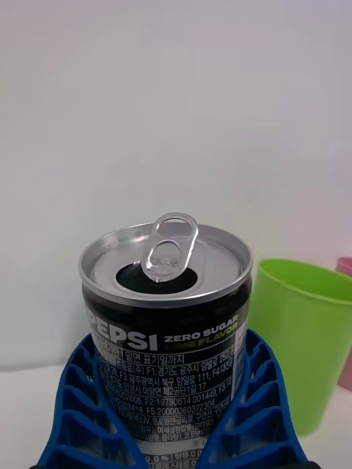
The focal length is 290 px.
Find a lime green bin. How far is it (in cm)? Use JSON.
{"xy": [308, 321], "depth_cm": 37.4}
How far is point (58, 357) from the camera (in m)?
0.472
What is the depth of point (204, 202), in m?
0.489
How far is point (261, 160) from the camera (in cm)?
50.5
